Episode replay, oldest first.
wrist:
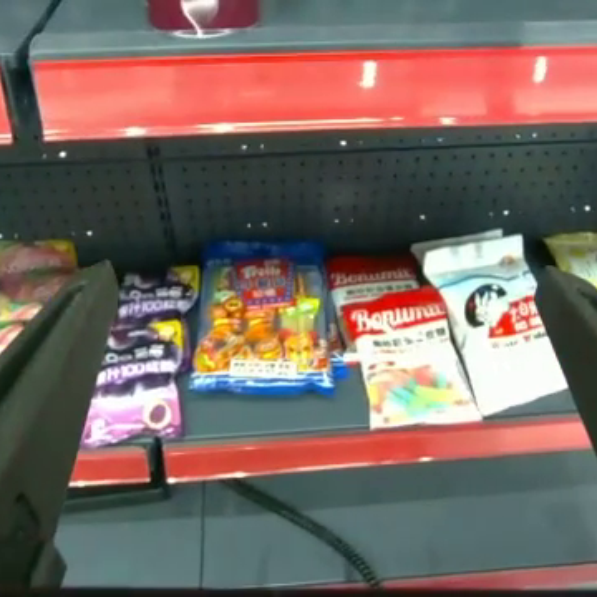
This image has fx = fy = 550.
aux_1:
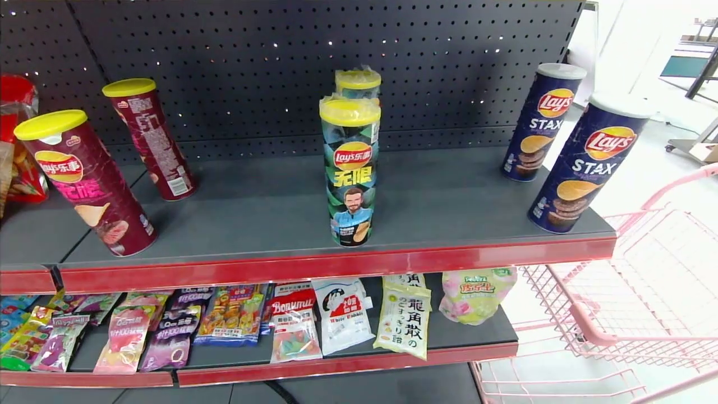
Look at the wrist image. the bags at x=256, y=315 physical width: 0.156 m
